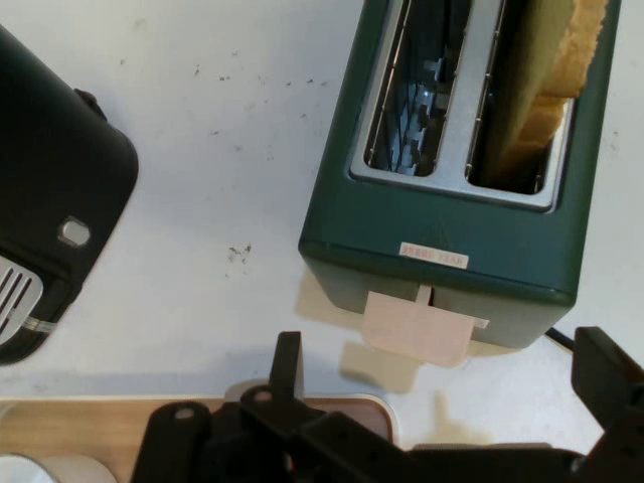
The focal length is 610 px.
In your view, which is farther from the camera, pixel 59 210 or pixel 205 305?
pixel 205 305

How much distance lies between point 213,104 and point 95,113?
95mm

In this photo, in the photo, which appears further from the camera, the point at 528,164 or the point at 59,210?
the point at 59,210

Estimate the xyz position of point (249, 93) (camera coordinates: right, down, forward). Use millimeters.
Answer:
(-60, -120, 495)

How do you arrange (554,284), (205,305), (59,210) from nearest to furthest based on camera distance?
(554,284) → (59,210) → (205,305)

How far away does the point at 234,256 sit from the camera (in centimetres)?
45.8

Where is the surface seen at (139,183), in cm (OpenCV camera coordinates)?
(-14.6, -4.6, 48.8)

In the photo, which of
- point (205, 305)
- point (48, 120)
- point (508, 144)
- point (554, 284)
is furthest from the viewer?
point (205, 305)

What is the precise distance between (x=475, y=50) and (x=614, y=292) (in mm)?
205

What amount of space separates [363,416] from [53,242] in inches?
9.65

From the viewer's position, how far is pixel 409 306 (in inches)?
11.01

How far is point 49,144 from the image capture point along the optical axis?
393 mm

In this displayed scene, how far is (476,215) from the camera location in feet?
0.897

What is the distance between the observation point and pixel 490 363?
408 millimetres

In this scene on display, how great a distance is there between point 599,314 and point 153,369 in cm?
31.1

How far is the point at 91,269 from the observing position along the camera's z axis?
18.61 inches

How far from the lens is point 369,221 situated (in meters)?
0.281

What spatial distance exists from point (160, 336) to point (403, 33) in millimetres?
273

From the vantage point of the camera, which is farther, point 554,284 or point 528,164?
point 528,164

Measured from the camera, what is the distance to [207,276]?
18.00 inches

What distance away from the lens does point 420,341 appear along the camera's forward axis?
0.277 meters

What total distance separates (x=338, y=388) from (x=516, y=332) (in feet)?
0.442

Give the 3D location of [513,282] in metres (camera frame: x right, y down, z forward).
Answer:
(0.083, 0.018, 0.265)
